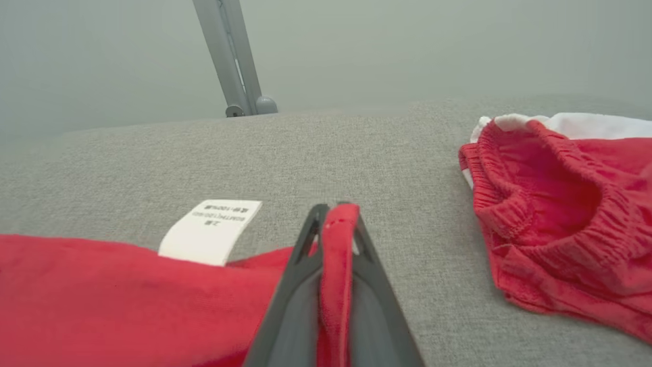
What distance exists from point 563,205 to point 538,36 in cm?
54.3

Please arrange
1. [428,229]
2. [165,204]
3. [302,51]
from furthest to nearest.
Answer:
[302,51]
[165,204]
[428,229]

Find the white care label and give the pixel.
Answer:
[210, 231]

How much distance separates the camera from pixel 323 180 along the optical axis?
24.8 centimetres

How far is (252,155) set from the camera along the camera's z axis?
0.284 metres

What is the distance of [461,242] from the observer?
0.195 m

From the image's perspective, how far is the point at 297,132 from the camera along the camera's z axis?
31.8cm

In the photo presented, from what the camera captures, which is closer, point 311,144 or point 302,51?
point 311,144

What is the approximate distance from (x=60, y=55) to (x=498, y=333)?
787 mm

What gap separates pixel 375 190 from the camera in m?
0.236

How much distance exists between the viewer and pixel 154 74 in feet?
2.055

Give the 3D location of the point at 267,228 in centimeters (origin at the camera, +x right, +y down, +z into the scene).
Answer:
(-3.7, 2.9, 21.4)

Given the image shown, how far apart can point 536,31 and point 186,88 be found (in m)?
0.642

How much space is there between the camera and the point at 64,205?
253 millimetres

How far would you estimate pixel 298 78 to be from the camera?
640mm

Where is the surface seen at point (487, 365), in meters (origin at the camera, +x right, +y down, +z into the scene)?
(0.071, 0.080, 0.146)

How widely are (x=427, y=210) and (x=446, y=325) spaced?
0.076 metres

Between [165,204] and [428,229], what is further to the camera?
[165,204]
